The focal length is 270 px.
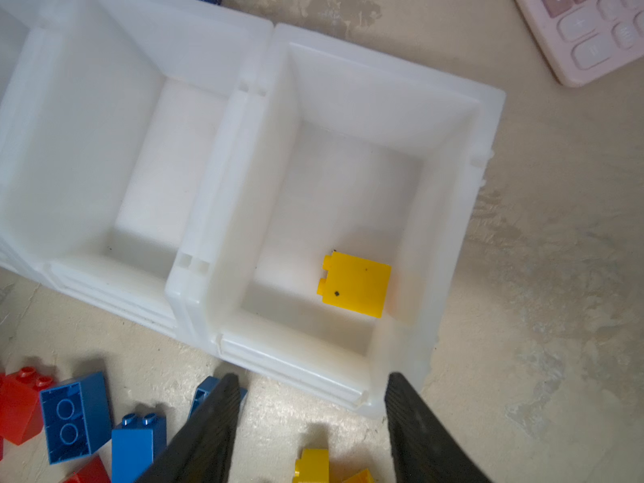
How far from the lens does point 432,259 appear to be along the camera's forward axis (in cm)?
13.3

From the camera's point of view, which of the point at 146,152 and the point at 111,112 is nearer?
the point at 111,112

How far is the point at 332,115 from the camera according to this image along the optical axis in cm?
18.8

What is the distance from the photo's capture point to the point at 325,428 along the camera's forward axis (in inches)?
8.04

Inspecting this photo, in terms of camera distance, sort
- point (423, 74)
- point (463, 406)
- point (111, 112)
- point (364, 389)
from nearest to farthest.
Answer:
point (423, 74), point (364, 389), point (111, 112), point (463, 406)

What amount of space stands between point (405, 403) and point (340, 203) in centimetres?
14.7

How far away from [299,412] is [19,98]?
25.1 centimetres

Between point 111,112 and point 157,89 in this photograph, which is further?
point 157,89

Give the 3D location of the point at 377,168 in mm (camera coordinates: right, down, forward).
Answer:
(42, -52, 209)

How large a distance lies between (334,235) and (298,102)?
91 mm

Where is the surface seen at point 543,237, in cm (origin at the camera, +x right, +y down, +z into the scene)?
(16.3, -0.3, 20.6)

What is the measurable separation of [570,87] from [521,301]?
157 mm

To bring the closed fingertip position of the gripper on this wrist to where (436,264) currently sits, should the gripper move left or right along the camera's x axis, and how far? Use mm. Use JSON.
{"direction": "right", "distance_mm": 58}

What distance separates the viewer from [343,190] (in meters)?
0.209

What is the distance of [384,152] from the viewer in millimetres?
209

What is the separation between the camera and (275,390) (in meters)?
0.207

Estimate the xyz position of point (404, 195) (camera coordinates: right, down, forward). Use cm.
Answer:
(6.2, -3.3, 20.8)

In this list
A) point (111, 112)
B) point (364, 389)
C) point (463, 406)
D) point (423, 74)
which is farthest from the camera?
point (463, 406)

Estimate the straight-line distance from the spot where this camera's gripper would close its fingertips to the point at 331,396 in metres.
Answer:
0.087

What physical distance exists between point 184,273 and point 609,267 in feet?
0.935

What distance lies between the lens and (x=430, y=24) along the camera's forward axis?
0.219 meters

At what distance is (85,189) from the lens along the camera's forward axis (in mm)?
181

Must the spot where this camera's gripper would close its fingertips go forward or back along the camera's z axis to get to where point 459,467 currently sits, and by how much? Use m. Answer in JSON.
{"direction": "back", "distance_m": 0.035}

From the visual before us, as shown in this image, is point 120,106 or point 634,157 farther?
point 634,157

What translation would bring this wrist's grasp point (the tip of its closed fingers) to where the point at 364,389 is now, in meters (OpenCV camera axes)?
(0.029, 0.032, 0.067)

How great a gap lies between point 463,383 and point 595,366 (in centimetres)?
9.3

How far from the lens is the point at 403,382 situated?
0.089m
